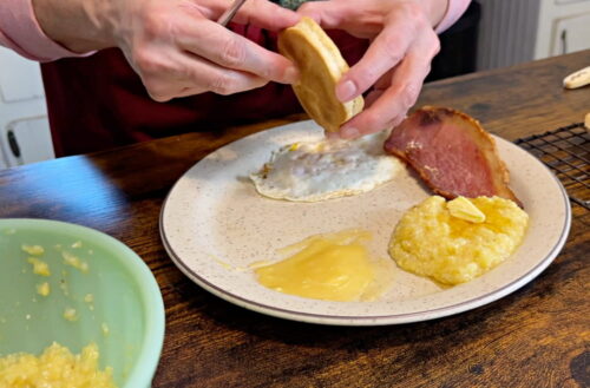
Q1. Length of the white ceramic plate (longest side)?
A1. 25.1 centimeters

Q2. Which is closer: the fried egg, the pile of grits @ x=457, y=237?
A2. the pile of grits

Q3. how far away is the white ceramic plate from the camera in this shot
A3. 57.3 centimeters

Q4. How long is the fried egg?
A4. 10.3 centimeters

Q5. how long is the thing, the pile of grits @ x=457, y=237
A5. 8.1 centimeters

